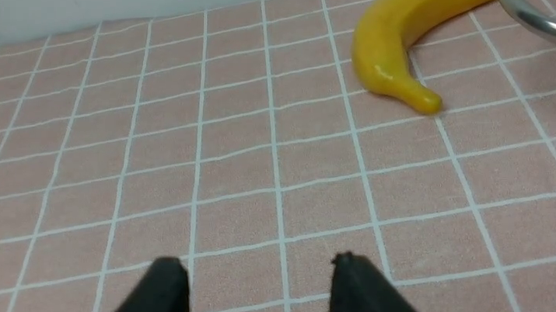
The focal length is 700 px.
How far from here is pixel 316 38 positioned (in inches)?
18.76

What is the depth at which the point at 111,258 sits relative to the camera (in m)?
0.346

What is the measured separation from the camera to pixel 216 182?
378 millimetres

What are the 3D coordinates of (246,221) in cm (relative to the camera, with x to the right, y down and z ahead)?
(-1.6, 3.3, 35.1)

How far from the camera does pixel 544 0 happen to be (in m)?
0.461

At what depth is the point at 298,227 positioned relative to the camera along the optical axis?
342 mm

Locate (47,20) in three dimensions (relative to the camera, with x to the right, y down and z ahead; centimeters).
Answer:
(-18.0, -10.6, 53.9)

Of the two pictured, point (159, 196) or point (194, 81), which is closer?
point (159, 196)

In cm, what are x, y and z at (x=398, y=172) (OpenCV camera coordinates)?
(6.1, 0.8, 36.1)

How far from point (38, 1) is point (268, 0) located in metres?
0.177

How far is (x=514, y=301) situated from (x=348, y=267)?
8.03 inches

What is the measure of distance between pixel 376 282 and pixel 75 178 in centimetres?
32.3

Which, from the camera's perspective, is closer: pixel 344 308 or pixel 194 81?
pixel 344 308

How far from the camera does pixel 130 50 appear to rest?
50.8cm

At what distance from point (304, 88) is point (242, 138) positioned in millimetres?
56

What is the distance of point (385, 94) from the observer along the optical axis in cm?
40.7

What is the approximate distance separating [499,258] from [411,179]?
0.206 ft

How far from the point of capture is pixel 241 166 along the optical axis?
38.5 centimetres

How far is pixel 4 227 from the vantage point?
1.237ft

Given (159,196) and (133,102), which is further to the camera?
(133,102)

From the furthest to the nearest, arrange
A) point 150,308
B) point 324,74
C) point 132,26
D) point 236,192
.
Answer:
point 132,26, point 324,74, point 236,192, point 150,308

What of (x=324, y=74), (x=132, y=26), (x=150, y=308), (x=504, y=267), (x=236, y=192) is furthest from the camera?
(x=132, y=26)
